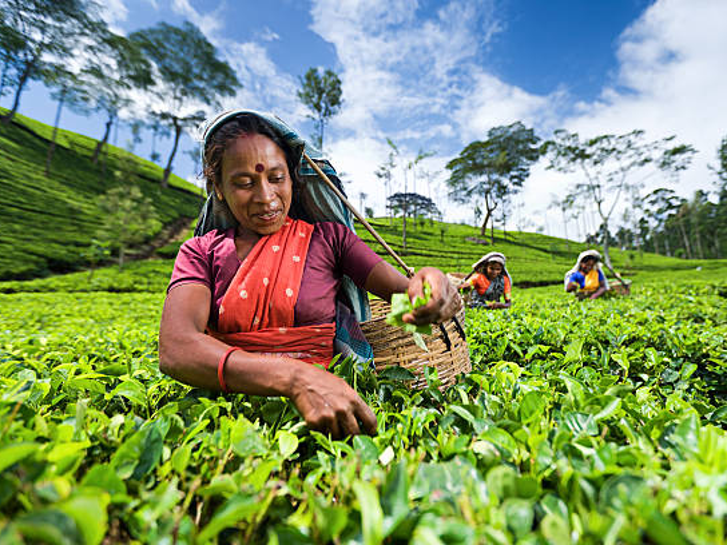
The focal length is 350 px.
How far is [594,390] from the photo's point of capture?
1060 millimetres

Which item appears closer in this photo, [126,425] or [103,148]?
[126,425]

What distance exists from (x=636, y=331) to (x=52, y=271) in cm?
2143

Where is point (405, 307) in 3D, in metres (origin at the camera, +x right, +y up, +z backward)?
(0.13, -0.11, -1.04)

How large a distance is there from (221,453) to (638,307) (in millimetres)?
4196

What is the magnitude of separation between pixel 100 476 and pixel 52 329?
4.53m

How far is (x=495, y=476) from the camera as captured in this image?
0.59 m

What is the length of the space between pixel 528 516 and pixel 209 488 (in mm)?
528

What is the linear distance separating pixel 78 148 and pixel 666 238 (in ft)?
261

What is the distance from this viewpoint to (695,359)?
178 cm

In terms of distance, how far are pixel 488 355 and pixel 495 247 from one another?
34.0 meters

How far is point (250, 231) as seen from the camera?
1.69 metres

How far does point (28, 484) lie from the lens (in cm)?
55

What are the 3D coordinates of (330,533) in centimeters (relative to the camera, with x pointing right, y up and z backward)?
(-5, -39, -52)

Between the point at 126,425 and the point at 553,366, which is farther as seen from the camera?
the point at 553,366

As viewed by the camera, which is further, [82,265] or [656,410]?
[82,265]

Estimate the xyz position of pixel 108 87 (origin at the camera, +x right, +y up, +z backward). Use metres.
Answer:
(-25.89, 18.91, -36.76)

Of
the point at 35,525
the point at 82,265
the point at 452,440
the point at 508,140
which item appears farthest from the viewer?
the point at 508,140

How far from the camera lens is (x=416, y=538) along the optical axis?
1.56 ft

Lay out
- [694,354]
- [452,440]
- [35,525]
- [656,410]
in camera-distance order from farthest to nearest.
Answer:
[694,354] → [656,410] → [452,440] → [35,525]

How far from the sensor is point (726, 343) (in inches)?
70.8

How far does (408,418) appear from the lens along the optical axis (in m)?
0.92

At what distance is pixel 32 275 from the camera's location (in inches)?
596
